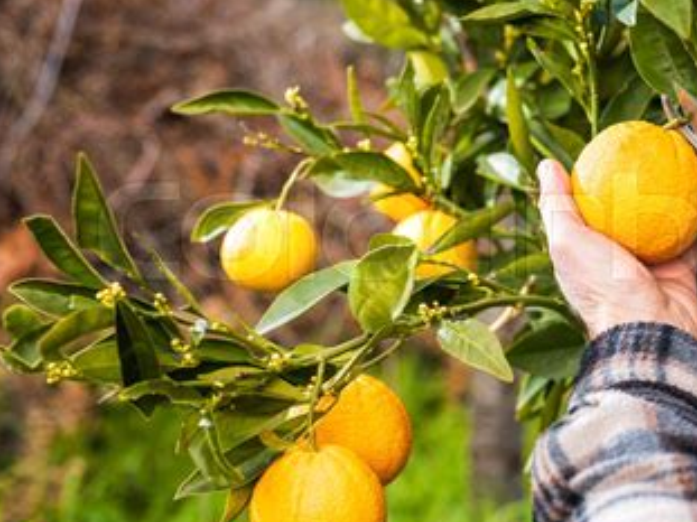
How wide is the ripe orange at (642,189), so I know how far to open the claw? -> Maybe 7.8 cm.
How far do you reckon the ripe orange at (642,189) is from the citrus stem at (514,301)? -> Looks like 12.4 cm.
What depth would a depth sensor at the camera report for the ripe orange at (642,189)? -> The depth is 105.3 cm.
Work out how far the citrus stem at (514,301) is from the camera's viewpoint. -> Estimated at 113.4 cm.
